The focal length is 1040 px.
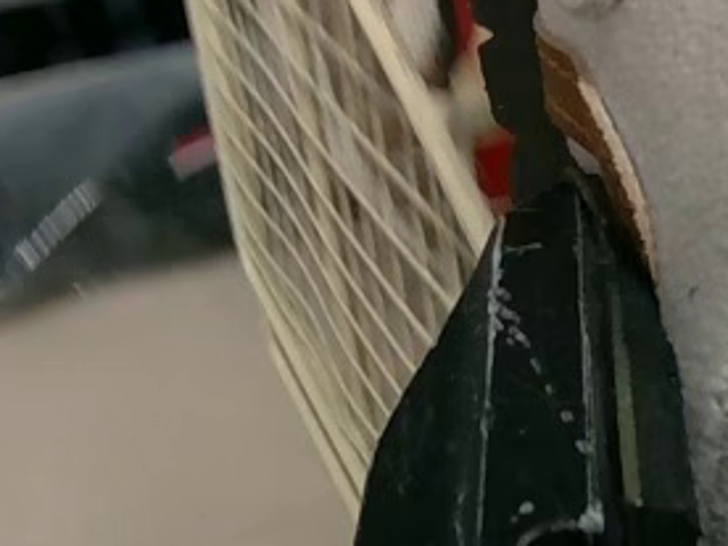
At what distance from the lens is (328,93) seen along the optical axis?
0.185 meters

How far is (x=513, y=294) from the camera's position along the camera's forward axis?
6.7 cm

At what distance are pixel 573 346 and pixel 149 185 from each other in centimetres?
34.2

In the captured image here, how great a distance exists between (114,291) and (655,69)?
1.019ft

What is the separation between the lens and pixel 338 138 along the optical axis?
0.189 metres

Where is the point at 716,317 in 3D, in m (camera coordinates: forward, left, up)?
(0.064, -0.022, -0.003)

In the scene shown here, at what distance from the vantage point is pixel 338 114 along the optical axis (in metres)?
0.183

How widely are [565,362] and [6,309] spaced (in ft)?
1.075

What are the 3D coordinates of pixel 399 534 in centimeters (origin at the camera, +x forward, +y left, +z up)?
(6.2, -0.2, -1.5)

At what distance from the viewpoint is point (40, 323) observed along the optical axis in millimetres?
357

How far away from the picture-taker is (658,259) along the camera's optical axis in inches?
2.77

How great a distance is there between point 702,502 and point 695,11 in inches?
1.27

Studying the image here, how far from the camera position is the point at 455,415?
63 millimetres

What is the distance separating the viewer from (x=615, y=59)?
75 millimetres

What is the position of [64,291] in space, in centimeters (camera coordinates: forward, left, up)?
(36.7, 9.6, -0.4)

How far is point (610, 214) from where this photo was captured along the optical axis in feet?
0.251
